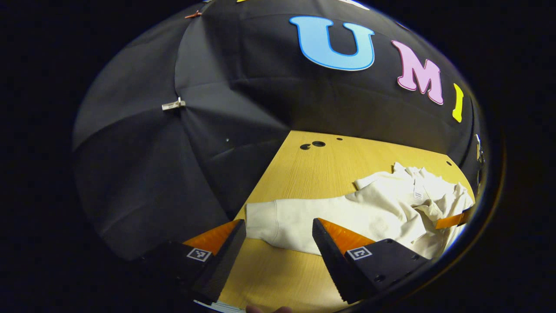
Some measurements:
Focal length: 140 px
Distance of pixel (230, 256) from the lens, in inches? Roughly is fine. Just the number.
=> 3
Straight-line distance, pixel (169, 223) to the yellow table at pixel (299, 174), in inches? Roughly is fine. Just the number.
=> 21
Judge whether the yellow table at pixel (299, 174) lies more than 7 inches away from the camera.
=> Yep
